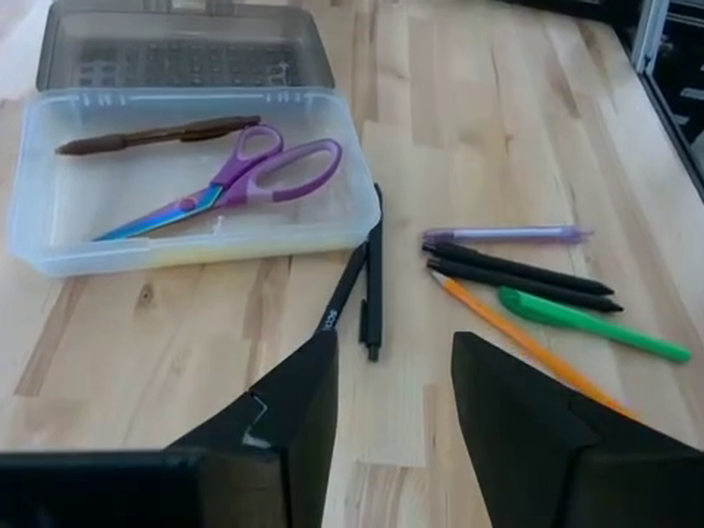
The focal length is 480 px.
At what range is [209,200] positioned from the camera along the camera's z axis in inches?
12.37

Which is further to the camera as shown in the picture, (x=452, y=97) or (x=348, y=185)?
(x=452, y=97)

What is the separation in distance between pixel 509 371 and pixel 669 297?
33.9 cm

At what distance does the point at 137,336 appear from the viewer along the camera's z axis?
266 mm

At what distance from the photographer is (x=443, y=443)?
0.855ft

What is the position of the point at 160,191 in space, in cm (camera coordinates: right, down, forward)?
(-13.0, -4.9, 32.2)

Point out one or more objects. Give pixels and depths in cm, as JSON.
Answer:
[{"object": "dark red pen", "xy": [160, 135], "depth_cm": 34.1}]

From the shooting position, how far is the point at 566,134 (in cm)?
44.4

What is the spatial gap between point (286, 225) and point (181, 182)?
8.0cm

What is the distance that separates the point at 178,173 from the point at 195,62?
12.6 centimetres

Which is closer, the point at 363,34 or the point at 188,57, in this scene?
the point at 188,57

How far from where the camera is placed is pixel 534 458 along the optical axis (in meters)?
0.07

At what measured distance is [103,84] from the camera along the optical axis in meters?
0.37

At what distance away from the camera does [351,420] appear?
0.26 meters

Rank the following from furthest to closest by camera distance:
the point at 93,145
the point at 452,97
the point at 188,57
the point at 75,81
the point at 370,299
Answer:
the point at 452,97 → the point at 188,57 → the point at 75,81 → the point at 93,145 → the point at 370,299

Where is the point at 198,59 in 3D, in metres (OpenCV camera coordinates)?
(-0.130, -0.173, 0.402)

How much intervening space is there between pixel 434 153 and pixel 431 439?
233mm

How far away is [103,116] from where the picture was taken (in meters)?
0.34
